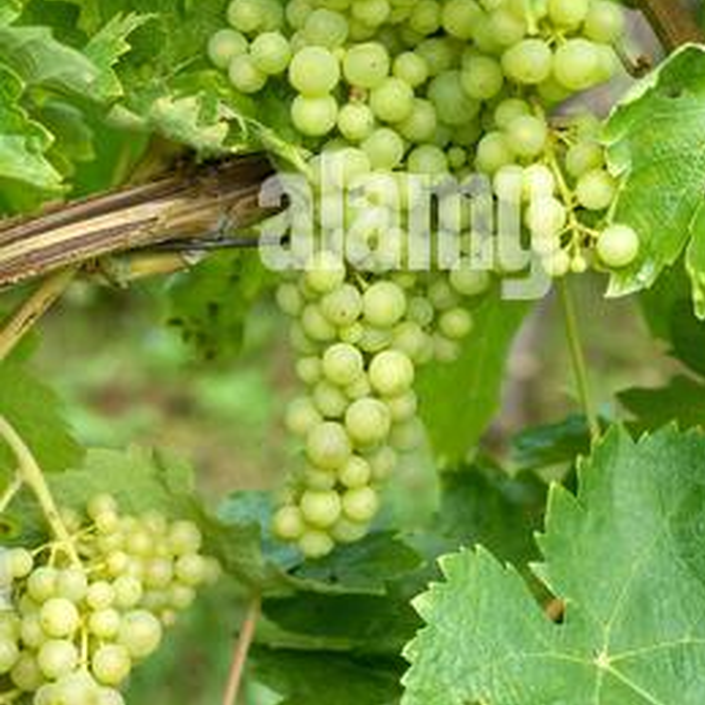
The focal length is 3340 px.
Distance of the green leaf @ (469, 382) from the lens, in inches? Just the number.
43.3

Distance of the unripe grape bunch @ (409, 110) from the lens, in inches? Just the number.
35.0

